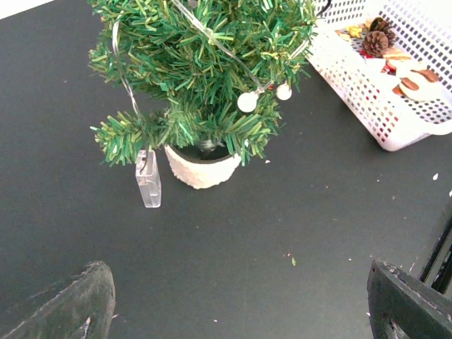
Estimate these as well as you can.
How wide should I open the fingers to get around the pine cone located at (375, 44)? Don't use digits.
Four centimetres.
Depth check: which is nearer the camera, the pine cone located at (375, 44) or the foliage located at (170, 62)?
The foliage.
